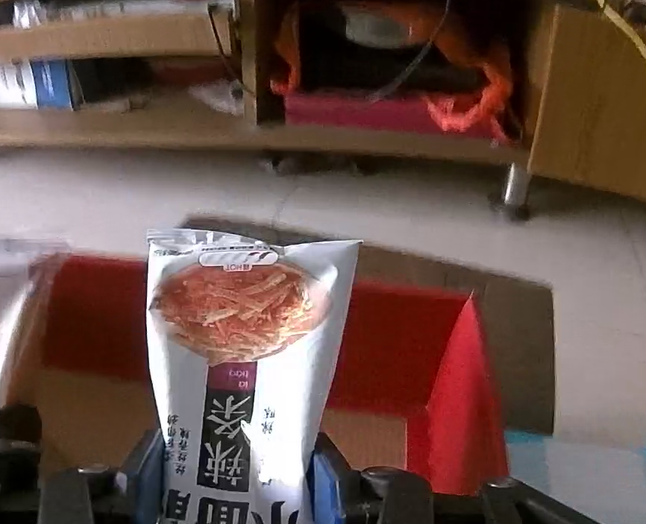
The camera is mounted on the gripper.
Length of the straight line joining the long wooden TV cabinet located at 302,21 and the white noodle-snack pouch located at 242,364?
=> about 70.9cm
Taking depth into account, what's the distance between the spot at 589,206 and the spot at 444,516?
=> about 92.9cm
How much more remote from the camera is the long wooden TV cabinet located at 302,21 than the white noodle-snack pouch located at 242,364?
=> about 60.5cm
Is the spot at 11,39 further back in the scene than the spot at 589,206? Reply YES or NO.
=> NO
please estimate depth for the spot at 444,516
=> about 8.2cm
From this vantage point, how far off is the spot at 597,459?
=> about 22.8cm
